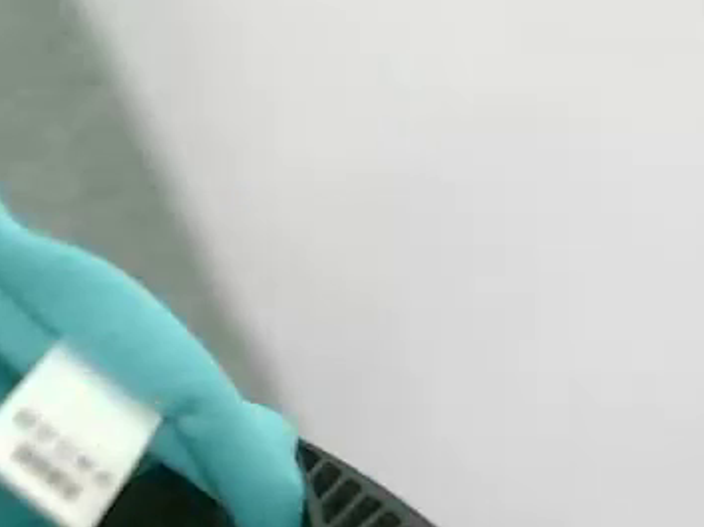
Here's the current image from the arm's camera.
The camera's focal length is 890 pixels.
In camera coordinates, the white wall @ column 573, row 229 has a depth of 50 cm.
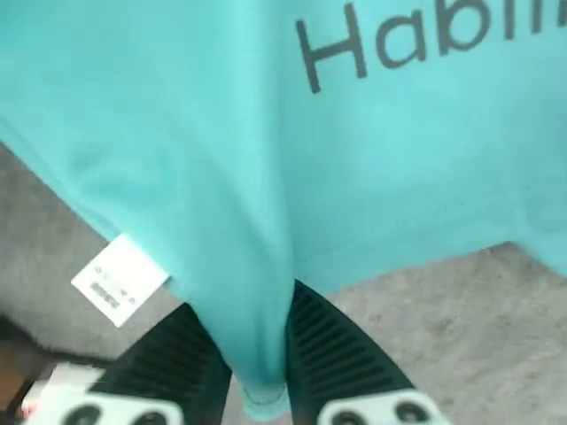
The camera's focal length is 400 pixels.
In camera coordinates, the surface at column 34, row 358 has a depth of 24 cm.
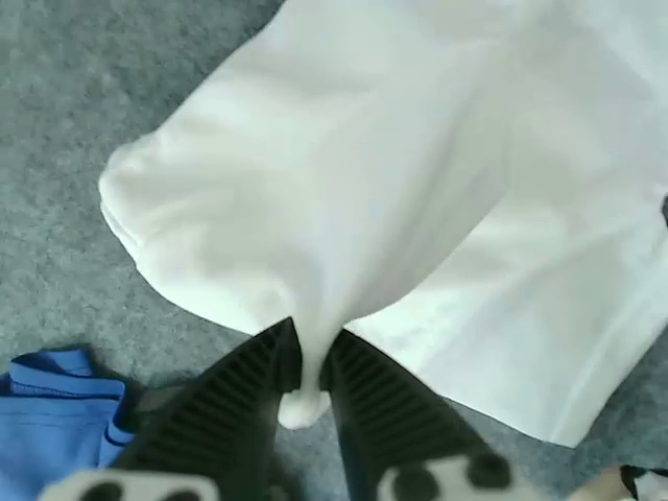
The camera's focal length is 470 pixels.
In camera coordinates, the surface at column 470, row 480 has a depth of 7 cm.
